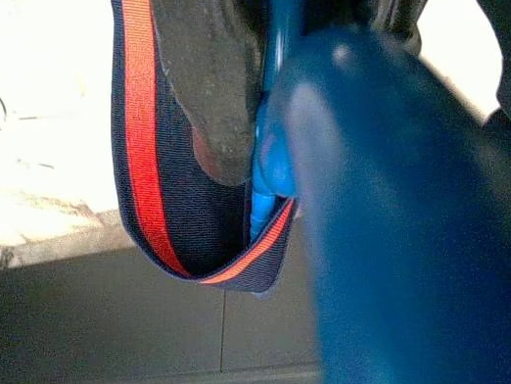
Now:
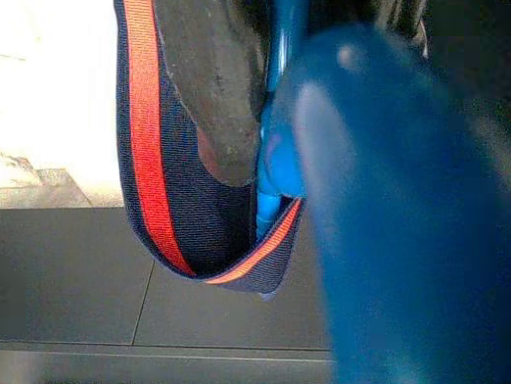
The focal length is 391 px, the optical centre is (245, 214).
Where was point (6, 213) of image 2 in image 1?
[77, 260]
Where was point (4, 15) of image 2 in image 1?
[51, 79]
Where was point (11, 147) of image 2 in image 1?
[70, 196]
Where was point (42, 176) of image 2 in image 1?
[102, 219]
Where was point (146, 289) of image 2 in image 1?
[220, 316]
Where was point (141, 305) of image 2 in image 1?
[218, 332]
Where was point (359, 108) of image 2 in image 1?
on the gripper
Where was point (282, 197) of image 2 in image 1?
on the gripper
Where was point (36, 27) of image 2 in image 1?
[80, 84]
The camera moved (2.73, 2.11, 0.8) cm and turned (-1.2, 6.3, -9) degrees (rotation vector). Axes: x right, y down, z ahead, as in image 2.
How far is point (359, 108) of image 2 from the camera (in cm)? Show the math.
In image 1: it moves with the camera, so can't triangulate
Depth by eye ~ 5.6 cm
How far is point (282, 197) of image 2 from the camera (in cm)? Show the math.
In image 1: it moves with the camera, so can't triangulate
Depth by eye ~ 7.9 cm
